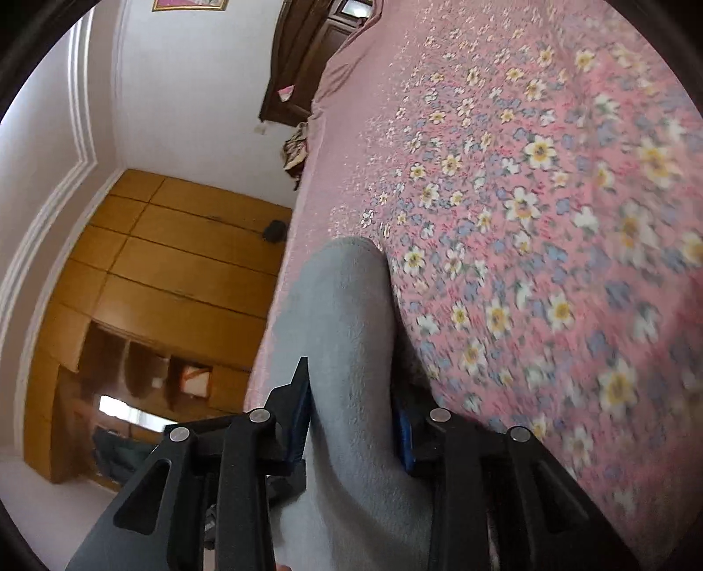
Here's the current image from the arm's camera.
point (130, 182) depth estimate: 227 centimeters.
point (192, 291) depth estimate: 225 centimeters.
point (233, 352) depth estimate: 227 centimeters.
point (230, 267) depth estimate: 250 centimeters.
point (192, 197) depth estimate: 257 centimeters.
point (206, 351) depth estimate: 216 centimeters.
